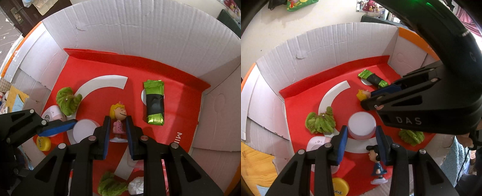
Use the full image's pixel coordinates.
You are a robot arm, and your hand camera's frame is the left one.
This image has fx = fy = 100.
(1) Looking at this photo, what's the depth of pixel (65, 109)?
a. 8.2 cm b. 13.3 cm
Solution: b
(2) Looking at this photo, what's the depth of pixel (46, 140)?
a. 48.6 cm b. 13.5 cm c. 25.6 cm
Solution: b
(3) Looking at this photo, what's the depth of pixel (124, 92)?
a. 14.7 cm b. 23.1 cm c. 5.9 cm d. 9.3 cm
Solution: a
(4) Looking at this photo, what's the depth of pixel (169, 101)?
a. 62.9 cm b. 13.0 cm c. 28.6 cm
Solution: b
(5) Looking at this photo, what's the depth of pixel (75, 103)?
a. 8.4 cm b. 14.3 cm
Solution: b
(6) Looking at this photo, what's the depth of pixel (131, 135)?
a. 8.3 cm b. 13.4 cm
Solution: a
